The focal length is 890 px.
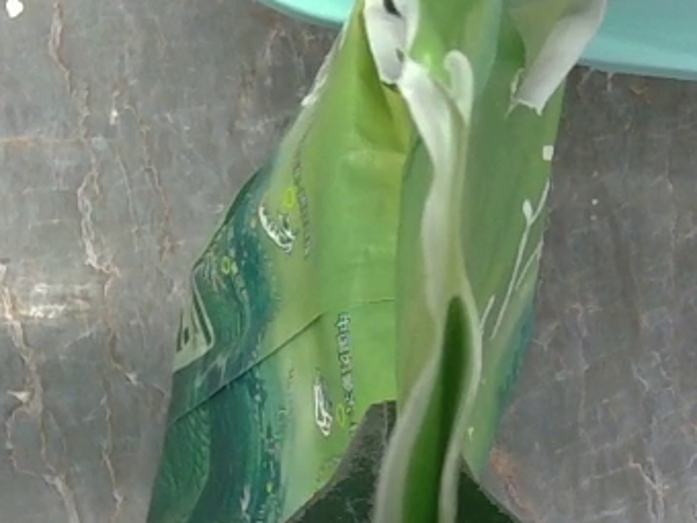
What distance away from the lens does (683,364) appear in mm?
440

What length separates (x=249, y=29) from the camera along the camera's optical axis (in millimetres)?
389

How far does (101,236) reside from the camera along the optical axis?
0.382m

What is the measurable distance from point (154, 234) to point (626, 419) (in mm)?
246

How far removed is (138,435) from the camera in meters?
0.390

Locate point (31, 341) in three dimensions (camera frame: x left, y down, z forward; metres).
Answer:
(0.132, 0.034, 0.380)

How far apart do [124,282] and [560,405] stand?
0.702 ft

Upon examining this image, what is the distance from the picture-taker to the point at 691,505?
1.465 ft

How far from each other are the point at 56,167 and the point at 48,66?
0.040m

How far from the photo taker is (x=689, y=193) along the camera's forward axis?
17.09 inches

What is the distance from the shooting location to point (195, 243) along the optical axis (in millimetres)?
390

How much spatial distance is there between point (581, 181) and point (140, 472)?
245 mm

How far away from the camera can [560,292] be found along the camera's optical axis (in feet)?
1.392

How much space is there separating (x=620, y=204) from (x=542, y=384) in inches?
3.79

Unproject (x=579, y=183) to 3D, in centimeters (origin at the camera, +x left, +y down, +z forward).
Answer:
(-11.2, -3.7, 42.2)

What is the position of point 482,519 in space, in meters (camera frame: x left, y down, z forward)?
(-0.015, 0.028, 0.094)

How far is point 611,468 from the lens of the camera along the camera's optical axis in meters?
0.436
